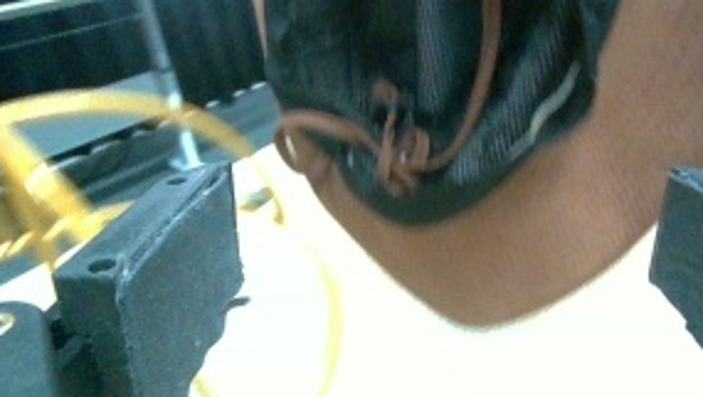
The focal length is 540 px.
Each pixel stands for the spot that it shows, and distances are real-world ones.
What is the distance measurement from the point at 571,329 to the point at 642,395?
68 mm

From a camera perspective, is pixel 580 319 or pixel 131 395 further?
pixel 580 319

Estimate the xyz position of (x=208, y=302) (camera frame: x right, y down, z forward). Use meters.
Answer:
(-0.023, 0.017, 0.090)

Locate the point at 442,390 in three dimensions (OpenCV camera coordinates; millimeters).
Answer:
(62, 128, 358)

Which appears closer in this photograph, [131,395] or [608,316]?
[131,395]

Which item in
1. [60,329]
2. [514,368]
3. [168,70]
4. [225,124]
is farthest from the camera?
[225,124]

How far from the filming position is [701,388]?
1.049ft

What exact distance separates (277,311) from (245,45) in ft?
7.716

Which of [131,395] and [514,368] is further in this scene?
[514,368]

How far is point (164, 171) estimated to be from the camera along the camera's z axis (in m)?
2.063

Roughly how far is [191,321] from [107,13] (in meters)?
2.230

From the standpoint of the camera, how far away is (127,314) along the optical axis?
6.8 cm

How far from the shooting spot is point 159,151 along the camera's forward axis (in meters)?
2.212

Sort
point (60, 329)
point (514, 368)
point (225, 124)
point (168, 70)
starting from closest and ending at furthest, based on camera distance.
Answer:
point (60, 329)
point (514, 368)
point (168, 70)
point (225, 124)

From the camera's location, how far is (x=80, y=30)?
77.54 inches

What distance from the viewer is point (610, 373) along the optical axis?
1.135 ft

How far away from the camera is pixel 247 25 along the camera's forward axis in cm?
257.8

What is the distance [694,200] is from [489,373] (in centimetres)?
30.7

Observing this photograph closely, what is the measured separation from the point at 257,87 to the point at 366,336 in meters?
2.470

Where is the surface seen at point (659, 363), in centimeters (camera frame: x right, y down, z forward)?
(20.5, 11.0, 34.2)

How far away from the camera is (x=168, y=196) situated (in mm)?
86

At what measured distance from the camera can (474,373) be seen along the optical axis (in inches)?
14.40

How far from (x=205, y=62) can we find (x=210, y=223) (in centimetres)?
256.2
